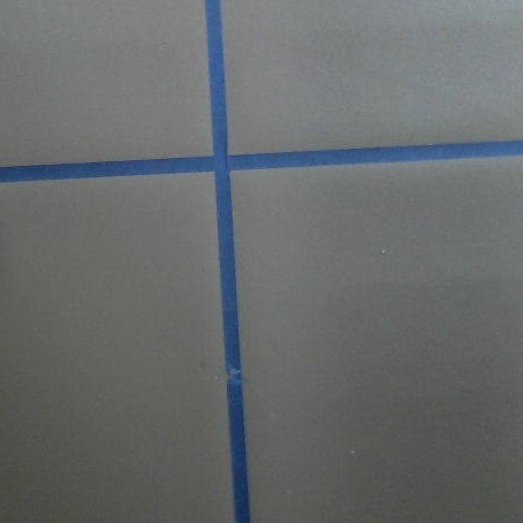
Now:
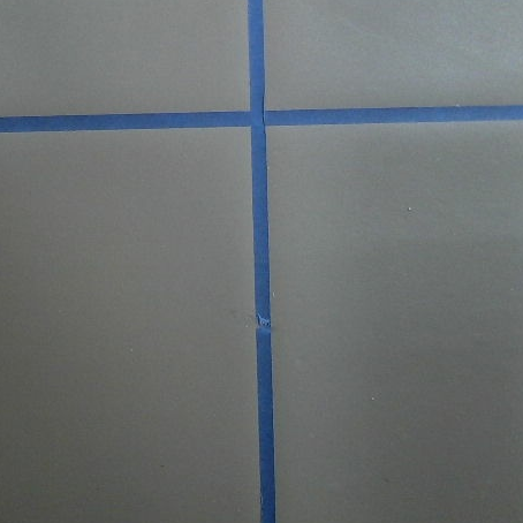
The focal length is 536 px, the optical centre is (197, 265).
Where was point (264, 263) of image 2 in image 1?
[232, 311]
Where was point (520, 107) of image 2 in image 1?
[495, 143]
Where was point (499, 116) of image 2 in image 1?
[473, 153]
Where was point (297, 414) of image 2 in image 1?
[272, 469]
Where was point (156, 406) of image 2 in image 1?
[124, 462]
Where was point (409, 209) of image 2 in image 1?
[382, 251]
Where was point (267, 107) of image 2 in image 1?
[231, 152]
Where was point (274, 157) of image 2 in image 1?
[240, 202]
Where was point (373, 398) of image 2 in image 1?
[352, 451]
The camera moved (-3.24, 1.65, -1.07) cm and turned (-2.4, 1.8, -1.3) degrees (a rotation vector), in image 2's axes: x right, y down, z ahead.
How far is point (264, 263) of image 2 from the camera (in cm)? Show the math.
Match in image 1: (232, 311)
Lens distortion: small
Without the rotation = (232, 311) rotated by (2.4, -1.8, 1.3) degrees = (214, 289)
Disparity in x = 214 - 264 = -50 px
Pixels from centre = 214 - 197 = 17 px
Depth = (focal length · move right - pixels from centre · move ahead) / disparity = (536 · (-3.24) - 17 · (-1.07)) / (-50) = (-1736.64 - (-18.19)) / (-50) = -1718.45 / (-50) = 34.4 cm
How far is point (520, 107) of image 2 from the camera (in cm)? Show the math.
Match in image 1: (495, 143)
Lens distortion: small
Without the rotation = (495, 143) rotated by (2.4, -1.8, 1.3) degrees = (479, 128)
Disparity in x = 479 - 520 = -41 px
Pixels from centre = 479 - 197 = 282 px
Depth = (focal length · move right - pixels from centre · move ahead) / disparity = (536 · (-3.24) - 282 · (-1.07)) / (-41) = (-1736.64 - (-301.74)) / (-41) = -1434.9 / (-41) = 35.0 cm
